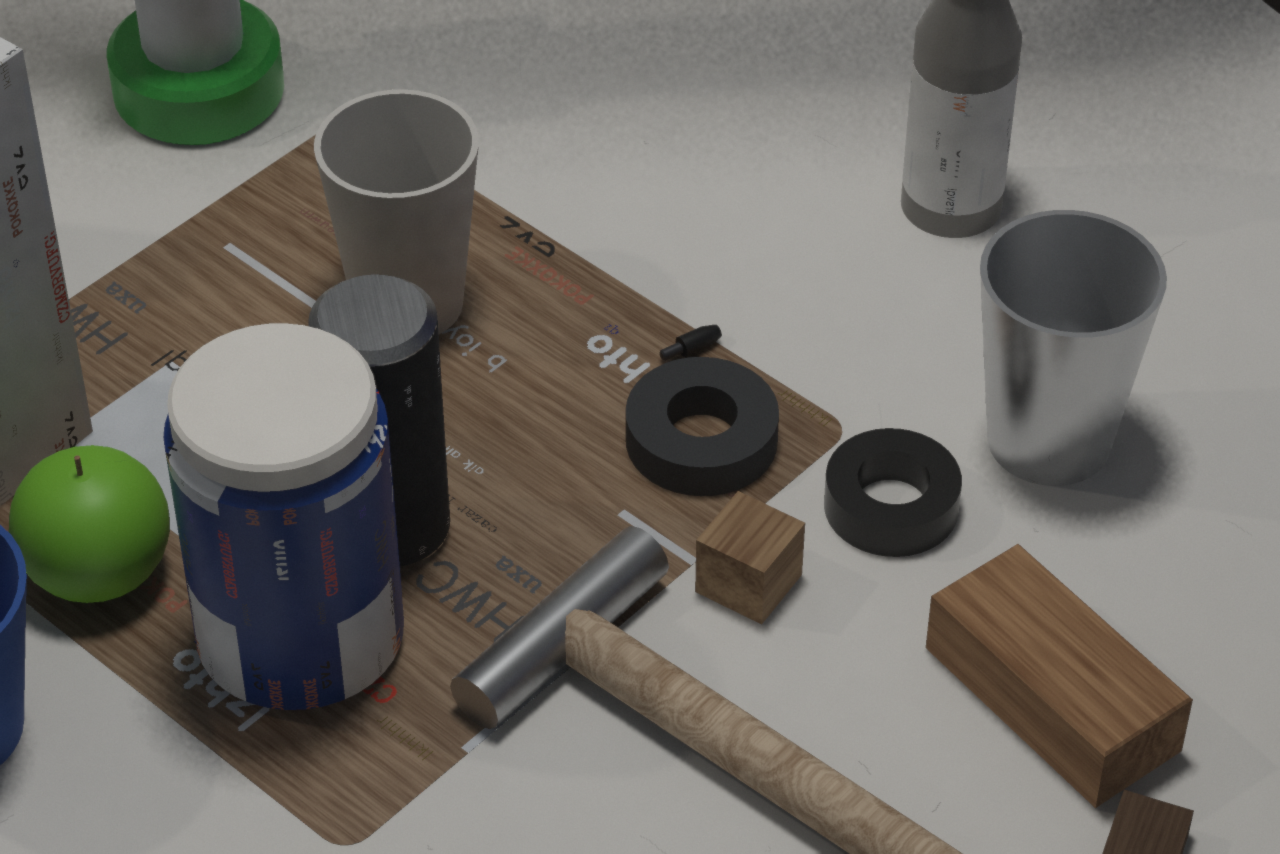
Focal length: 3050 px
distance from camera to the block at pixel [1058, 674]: 125 centimeters
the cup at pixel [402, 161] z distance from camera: 143 centimeters
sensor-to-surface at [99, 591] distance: 129 centimeters
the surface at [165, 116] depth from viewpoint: 151 centimeters
